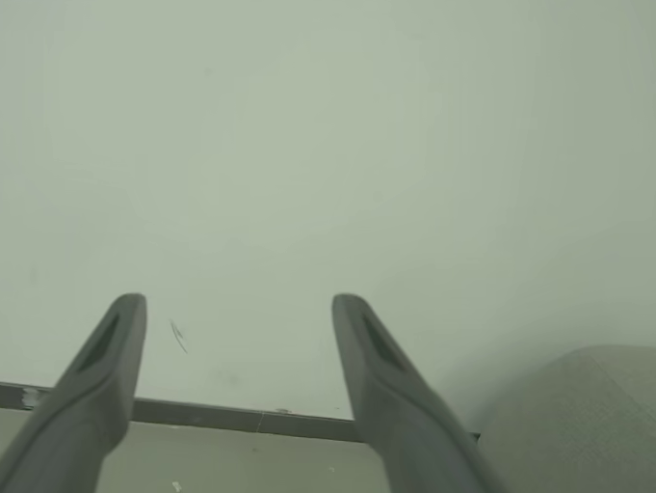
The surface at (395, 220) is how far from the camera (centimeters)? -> 61.9 cm
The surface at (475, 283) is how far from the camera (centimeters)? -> 70.0 cm
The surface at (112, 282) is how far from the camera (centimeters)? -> 57.2 cm
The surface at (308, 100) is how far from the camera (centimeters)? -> 51.9 cm
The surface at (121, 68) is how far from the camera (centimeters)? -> 45.8 cm
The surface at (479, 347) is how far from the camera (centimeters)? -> 76.9 cm
